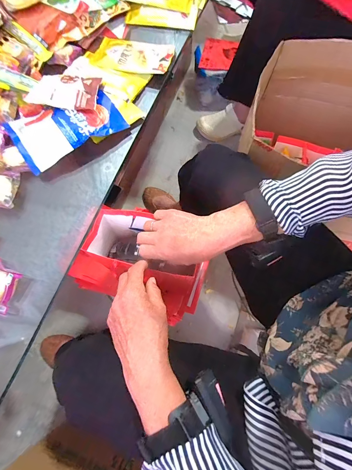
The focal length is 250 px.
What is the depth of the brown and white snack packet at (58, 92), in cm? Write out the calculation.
Edge pixels: (25, 96), (96, 103)
Physical span ≈ 12.2 cm
Apparent span = sqrt((96 - 25)^2 + (103 - 96)^2) = 71 px
Distance = focal length * physical span / apparent span = 250 * 12.2 / 71 = 43.0 cm
